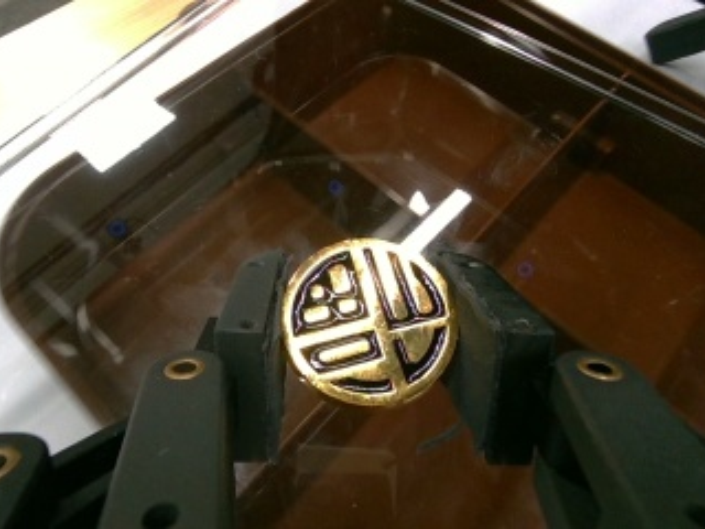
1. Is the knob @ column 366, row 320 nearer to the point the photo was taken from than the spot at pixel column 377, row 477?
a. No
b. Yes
b
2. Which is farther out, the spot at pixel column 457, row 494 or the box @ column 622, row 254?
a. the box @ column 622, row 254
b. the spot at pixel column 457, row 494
a
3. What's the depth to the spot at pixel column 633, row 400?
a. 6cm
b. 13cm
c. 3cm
a
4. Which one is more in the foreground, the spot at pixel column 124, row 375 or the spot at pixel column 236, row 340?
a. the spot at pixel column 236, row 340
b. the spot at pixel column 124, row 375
a
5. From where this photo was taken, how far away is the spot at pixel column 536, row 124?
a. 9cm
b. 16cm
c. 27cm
c
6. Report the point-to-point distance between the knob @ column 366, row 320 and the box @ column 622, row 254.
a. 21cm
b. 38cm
a
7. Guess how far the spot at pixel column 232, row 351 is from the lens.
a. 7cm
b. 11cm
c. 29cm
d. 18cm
a
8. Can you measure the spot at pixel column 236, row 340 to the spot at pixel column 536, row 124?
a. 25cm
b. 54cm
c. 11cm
a
